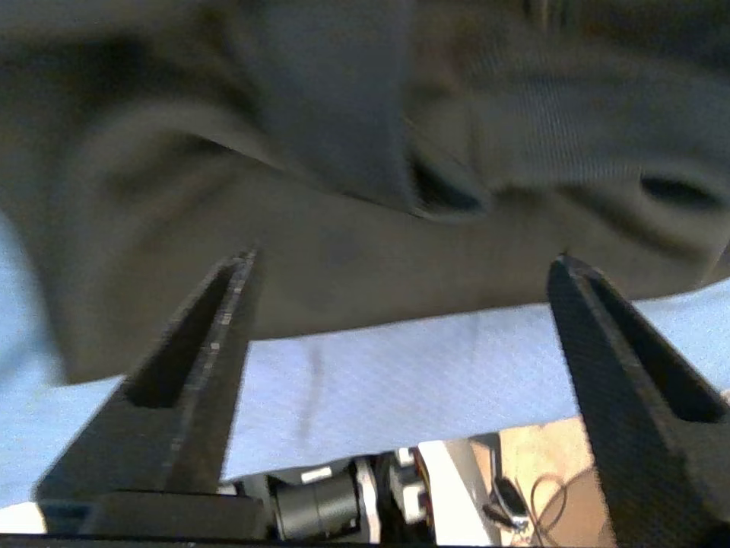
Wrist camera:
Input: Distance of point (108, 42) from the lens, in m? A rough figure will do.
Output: 0.19 metres
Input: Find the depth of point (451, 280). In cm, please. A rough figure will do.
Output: 26 centimetres
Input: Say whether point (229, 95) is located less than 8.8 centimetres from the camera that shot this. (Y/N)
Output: N
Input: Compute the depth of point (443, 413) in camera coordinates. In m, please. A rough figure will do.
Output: 0.34 metres
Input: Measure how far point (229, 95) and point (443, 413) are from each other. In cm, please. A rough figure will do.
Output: 25 centimetres
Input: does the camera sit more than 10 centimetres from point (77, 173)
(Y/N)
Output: Y
